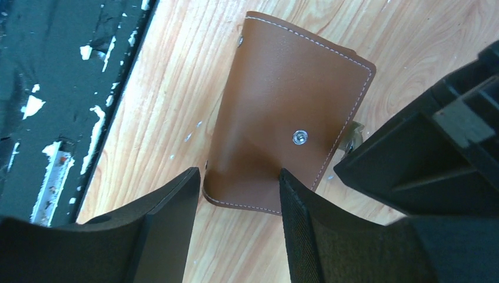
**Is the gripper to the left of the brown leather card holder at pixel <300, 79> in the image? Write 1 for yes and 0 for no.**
1

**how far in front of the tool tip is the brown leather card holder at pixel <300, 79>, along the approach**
Counting only the direction the gripper points, the brown leather card holder at pixel <300, 79> is ahead of the jaw tips by 1.2 in.

